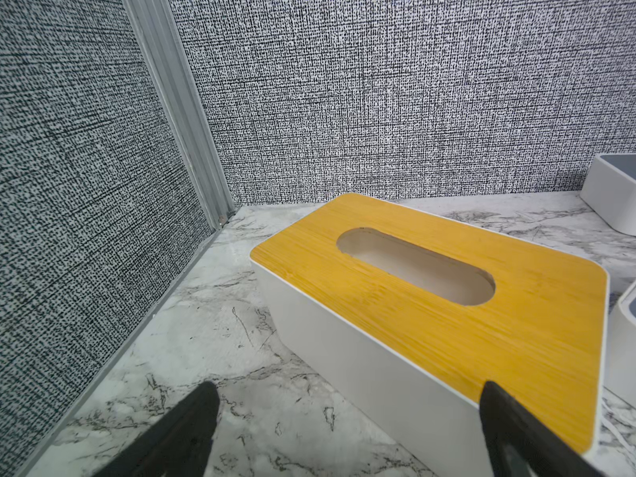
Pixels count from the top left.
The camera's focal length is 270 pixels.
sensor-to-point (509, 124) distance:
41.5 cm
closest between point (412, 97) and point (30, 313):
point (30, 313)
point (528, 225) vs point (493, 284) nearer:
point (493, 284)
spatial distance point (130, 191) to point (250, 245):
17.2 cm
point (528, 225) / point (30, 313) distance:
57.1 cm
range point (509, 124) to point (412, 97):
16.6 cm
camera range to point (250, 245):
39.3 cm
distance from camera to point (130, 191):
38.9 cm
